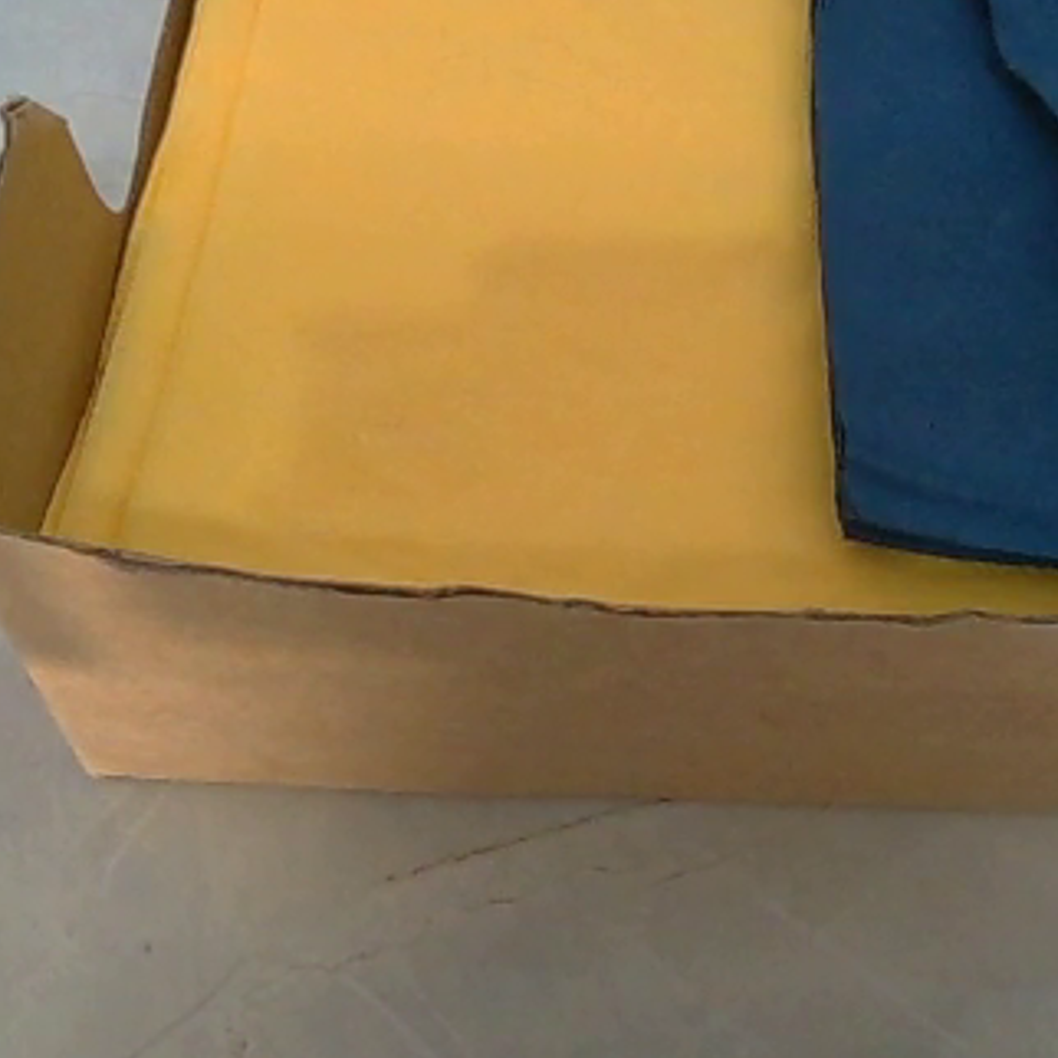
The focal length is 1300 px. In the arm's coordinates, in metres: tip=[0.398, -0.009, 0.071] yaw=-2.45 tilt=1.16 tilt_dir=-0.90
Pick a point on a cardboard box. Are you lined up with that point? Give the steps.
Cardboard box: pixel (211, 675)
Going straight down, the gripper lands at: (461, 1050)
Error right in the image ≈ -0.025 m
Error up in the image ≈ 0.023 m
Image right, in the arm's axes = (cos(yaw), sin(yaw)) = (cos(-2.45), sin(-2.45)) = (-0.770, -0.638)
Image up, in the arm's axes = (-sin(yaw), cos(yaw)) = (0.638, -0.770)
Move = error right × image right + error up × image up = -0.025 × (-0.770, -0.638) + 0.023 × (0.638, -0.770) = (0.034, -0.002) m
New position = tip + move = (0.398, -0.009) + (0.034, -0.002) = (0.432, -0.011) m
Distance to move = √(0.034² + (-0.002)²) = 0.034 m
Lined up (within 0.02 m)? 0.034 ≥ 0.02, so no
